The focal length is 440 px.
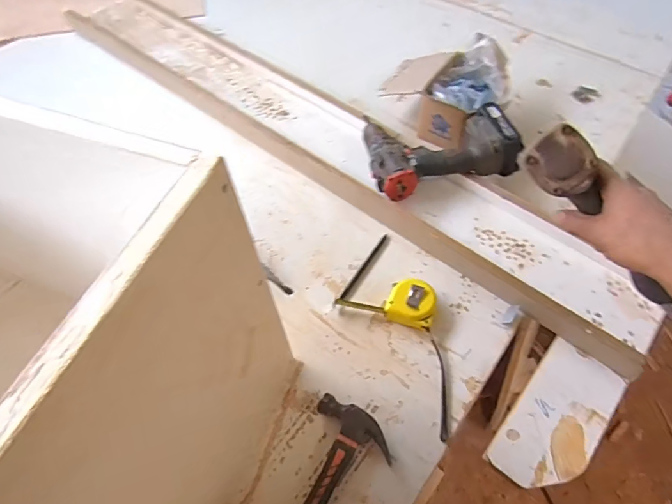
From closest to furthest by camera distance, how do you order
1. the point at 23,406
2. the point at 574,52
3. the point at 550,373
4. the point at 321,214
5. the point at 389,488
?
1. the point at 23,406
2. the point at 389,488
3. the point at 550,373
4. the point at 321,214
5. the point at 574,52

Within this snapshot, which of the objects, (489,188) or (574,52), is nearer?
(489,188)

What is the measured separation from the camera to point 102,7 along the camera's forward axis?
3.563 feet

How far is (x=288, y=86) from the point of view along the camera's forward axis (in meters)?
0.890

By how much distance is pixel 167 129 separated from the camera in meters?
0.809

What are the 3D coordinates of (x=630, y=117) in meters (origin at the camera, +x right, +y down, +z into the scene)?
(0.587, -0.268, 0.838)

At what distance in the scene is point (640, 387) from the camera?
1.275 metres

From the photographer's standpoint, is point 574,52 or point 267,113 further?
point 574,52

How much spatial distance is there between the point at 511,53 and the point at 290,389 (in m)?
0.883

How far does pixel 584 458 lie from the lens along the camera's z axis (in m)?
0.490

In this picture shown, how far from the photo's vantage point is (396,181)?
2.168 feet

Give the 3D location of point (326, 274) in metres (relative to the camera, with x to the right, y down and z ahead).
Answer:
(-0.013, 0.034, 0.658)

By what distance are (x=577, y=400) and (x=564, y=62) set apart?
71.9 centimetres

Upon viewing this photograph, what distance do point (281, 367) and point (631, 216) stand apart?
1.320ft

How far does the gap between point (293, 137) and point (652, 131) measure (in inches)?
52.27

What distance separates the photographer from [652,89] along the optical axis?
883 mm

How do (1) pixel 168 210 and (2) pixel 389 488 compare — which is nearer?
(1) pixel 168 210

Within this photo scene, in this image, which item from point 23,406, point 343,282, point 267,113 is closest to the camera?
point 23,406

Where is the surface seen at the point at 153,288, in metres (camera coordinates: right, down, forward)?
(-0.105, 0.022, 0.264)

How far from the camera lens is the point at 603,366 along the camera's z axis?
21.85 inches

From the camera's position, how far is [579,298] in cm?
60.0

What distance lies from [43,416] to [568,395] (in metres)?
0.559

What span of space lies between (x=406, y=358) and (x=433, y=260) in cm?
16.6
